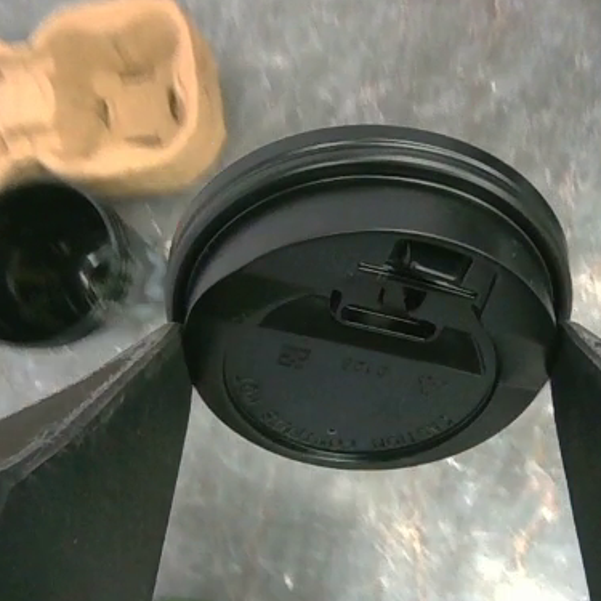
Query: Planning a pinch grasp on the lid @ (371, 282): how wide is it? (Unit: inches)
Result: 3.1 inches
Query: Which one is more in the foreground, the lid @ (371, 282) or the brown pulp carrier tray?
Result: the lid
